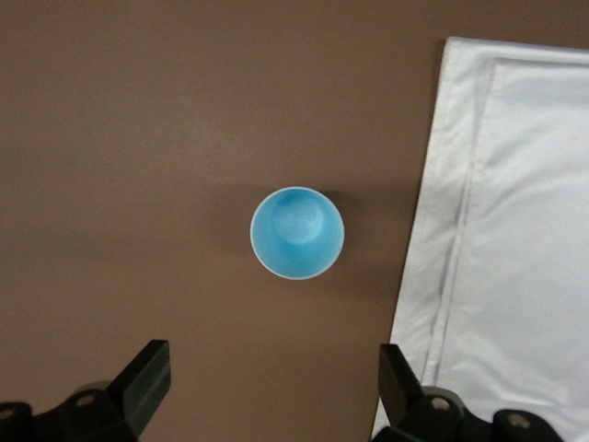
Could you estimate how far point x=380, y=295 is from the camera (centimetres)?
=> 38.3 centimetres
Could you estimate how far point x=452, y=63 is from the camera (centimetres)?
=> 34.3 centimetres
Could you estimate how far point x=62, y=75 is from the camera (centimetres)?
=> 35.4 centimetres
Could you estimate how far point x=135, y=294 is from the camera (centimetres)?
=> 38.9 centimetres
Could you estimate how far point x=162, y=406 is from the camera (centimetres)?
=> 41.0 centimetres
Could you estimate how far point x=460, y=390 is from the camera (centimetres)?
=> 39.6 centimetres
